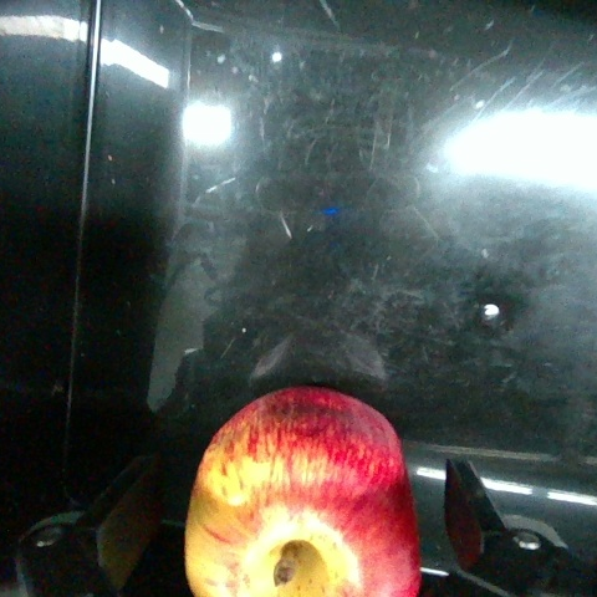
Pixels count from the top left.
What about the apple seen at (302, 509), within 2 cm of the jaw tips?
nope
